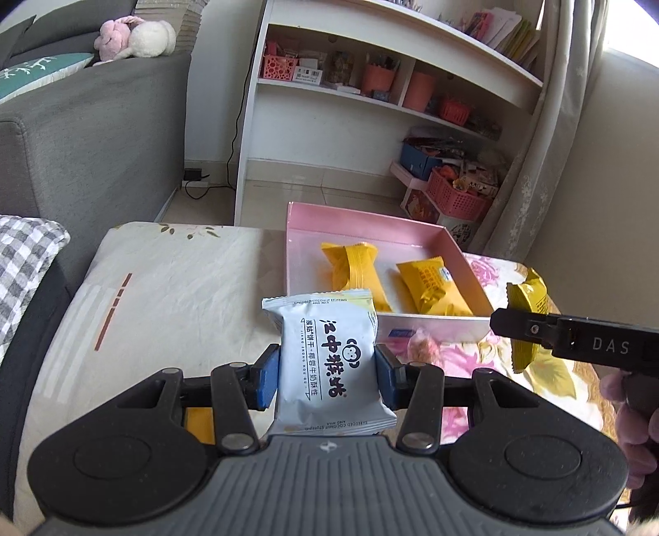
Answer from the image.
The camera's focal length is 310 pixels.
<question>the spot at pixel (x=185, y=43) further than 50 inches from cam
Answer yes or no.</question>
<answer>No</answer>
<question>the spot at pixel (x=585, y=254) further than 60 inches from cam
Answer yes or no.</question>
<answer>No</answer>
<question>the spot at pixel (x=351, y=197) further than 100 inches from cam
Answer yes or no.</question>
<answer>No</answer>
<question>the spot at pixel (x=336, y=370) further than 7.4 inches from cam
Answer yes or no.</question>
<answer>No</answer>
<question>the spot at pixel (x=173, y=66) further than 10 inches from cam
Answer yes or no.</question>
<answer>Yes</answer>
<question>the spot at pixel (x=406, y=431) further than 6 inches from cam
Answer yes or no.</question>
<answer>No</answer>
